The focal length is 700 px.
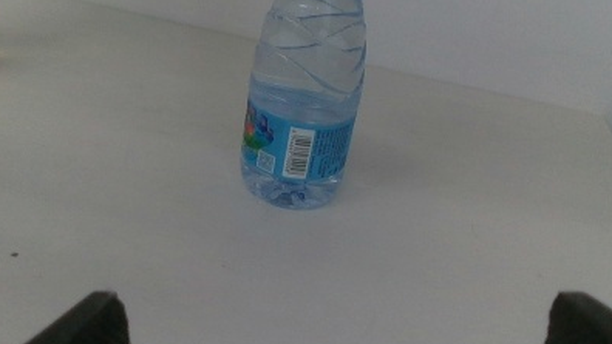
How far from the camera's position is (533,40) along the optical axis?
0.609 m

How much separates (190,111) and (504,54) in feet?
0.949

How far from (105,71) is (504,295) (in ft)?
1.103

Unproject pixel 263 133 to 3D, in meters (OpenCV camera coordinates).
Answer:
(-0.024, -0.022, 0.401)

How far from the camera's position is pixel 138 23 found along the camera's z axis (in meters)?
0.628

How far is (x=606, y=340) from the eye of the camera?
98 millimetres

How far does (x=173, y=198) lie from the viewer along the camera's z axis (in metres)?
0.409

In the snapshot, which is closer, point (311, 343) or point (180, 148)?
point (311, 343)

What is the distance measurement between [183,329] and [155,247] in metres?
0.061

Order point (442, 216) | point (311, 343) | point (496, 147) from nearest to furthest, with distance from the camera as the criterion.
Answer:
1. point (311, 343)
2. point (442, 216)
3. point (496, 147)

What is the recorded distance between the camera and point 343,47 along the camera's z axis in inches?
14.78

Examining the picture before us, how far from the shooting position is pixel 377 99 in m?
0.583

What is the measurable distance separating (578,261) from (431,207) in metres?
0.093

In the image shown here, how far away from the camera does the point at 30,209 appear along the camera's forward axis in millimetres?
376

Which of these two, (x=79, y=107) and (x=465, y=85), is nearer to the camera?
(x=79, y=107)

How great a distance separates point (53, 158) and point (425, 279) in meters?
0.233

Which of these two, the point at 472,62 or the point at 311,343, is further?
the point at 472,62

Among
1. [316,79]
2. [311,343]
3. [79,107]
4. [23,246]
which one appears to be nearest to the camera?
[311,343]

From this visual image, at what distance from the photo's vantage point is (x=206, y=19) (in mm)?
636

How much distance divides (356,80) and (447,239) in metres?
0.113

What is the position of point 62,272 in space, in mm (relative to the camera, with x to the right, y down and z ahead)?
(-118, 49, 339)

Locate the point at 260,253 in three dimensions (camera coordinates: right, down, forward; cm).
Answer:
(-2.5, 4.4, 37.9)

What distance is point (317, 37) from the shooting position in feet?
1.215
